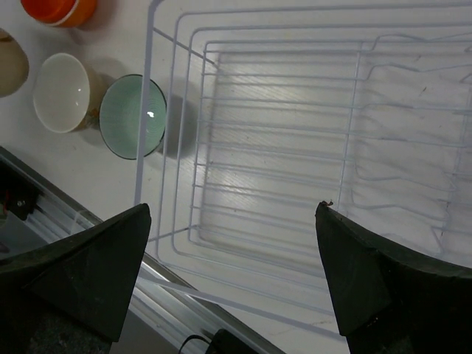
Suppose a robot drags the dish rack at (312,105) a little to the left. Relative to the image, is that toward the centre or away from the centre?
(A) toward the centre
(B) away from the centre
A

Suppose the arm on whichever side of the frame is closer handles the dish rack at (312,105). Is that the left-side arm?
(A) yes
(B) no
B

